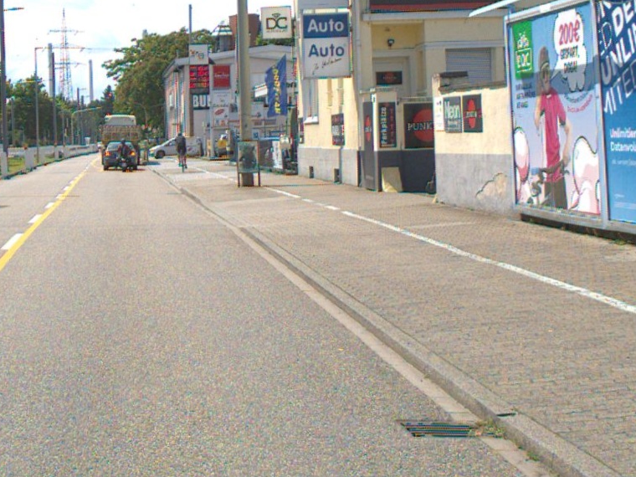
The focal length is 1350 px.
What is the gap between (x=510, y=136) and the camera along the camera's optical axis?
21299mm

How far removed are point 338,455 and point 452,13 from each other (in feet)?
93.7

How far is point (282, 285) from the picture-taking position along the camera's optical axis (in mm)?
14512

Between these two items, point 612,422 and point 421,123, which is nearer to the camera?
point 612,422

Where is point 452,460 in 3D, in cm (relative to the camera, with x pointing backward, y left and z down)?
(-696, -66, 105)

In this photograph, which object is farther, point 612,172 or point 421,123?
point 421,123

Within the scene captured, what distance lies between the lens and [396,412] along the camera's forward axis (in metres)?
8.06

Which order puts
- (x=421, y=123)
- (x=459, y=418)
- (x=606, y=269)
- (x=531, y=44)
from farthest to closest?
(x=421, y=123)
(x=531, y=44)
(x=606, y=269)
(x=459, y=418)

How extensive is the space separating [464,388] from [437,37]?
26.7 m

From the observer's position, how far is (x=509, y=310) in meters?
11.6

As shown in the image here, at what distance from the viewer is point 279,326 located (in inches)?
454

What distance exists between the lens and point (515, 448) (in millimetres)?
7184

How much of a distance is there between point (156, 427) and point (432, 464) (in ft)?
4.90

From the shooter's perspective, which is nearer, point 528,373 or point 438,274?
point 528,373

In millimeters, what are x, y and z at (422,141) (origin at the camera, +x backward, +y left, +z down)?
(-31950, -2402, -2167)

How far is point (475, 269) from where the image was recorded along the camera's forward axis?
14.8 meters

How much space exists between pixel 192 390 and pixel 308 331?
9.22 ft

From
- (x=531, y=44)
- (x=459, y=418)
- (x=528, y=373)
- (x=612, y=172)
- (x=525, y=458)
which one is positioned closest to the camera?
(x=525, y=458)

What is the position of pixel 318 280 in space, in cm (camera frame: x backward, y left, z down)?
(-1466, 0, 43)

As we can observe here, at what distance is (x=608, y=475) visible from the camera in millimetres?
6321

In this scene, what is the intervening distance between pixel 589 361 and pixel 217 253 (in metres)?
9.70

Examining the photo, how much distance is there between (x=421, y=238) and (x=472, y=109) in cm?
510

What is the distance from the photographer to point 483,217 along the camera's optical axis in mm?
21475
